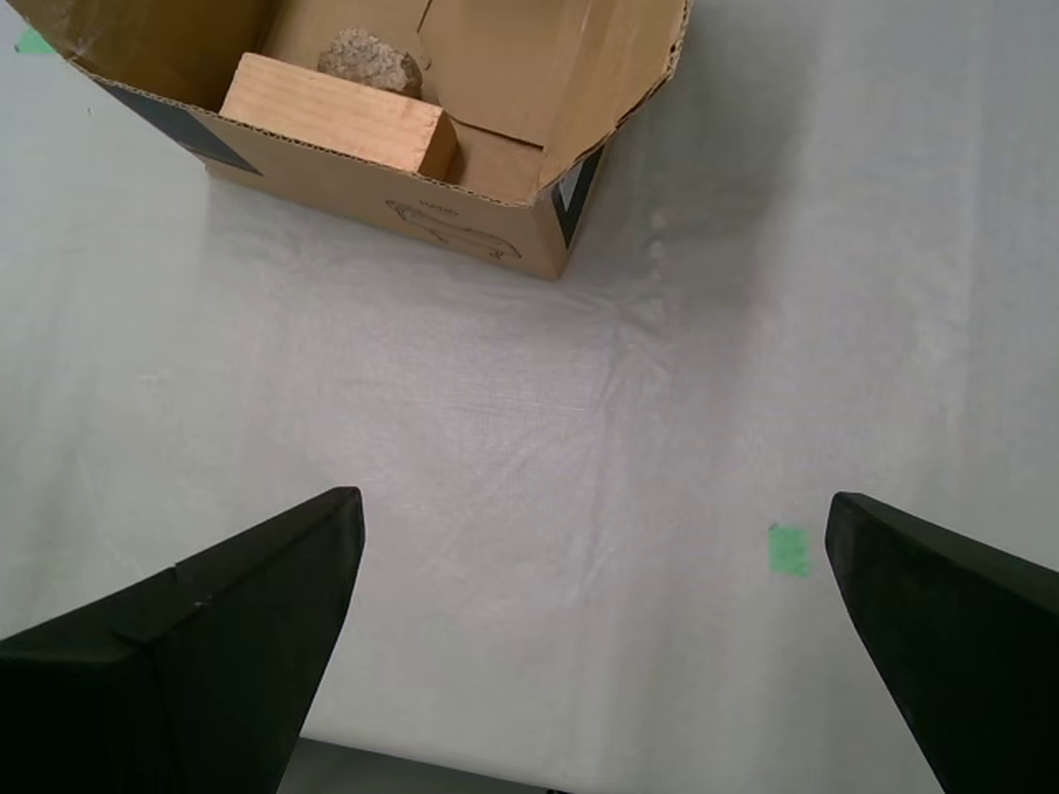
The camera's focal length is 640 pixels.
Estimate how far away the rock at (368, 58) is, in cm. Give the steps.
Physical size ≈ 5.1 cm
Opposite edges: (328, 47), (420, 73)
Size in pixels = √((420 − 328)² + (73 − 47)²) = 96 px
Depth = focal length × physical size / size in pixels = 640 × 5.1 / 96 = 34.0 cm
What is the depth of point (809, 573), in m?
0.296
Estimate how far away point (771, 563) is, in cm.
29.8
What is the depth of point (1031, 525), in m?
0.288
